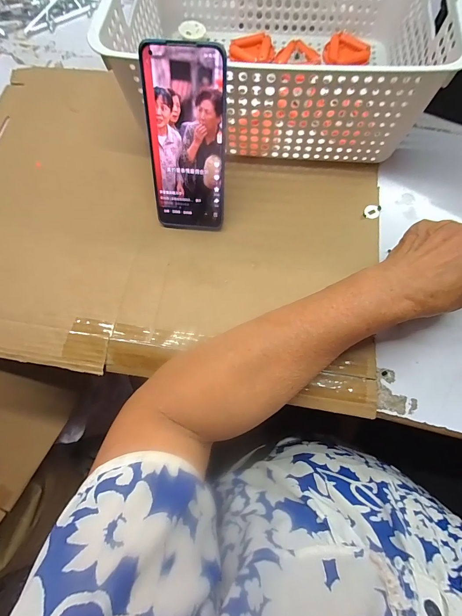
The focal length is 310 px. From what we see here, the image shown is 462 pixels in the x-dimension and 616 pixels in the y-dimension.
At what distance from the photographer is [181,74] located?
0.28 m

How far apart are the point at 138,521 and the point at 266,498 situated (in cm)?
12.5

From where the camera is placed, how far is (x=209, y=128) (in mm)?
297

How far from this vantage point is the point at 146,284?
348 millimetres

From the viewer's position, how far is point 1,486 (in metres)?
0.56

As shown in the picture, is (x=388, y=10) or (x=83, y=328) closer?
(x=83, y=328)

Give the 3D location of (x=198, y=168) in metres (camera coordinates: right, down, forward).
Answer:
(-0.033, -0.144, 0.321)

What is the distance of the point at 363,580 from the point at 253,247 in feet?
0.97

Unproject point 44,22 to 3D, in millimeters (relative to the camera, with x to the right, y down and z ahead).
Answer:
(-297, -454, 493)

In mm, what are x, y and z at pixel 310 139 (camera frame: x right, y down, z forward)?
(92, -193, 356)

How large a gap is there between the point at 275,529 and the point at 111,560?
0.395 feet

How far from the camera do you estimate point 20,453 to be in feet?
1.90

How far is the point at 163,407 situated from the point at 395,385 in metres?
0.23

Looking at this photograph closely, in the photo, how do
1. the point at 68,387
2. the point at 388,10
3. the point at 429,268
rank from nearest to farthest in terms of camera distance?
the point at 429,268, the point at 388,10, the point at 68,387

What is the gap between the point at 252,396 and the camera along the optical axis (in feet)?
0.84

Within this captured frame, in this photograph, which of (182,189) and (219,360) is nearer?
(219,360)

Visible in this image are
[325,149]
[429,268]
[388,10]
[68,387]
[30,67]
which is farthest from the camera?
[68,387]

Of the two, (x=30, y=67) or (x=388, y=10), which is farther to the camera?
(x=30, y=67)

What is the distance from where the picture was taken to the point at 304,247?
352 mm

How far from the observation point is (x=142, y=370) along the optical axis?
12.89 inches

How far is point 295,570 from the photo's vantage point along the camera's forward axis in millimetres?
200

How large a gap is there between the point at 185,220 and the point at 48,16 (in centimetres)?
45.1

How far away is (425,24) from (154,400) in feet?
1.63
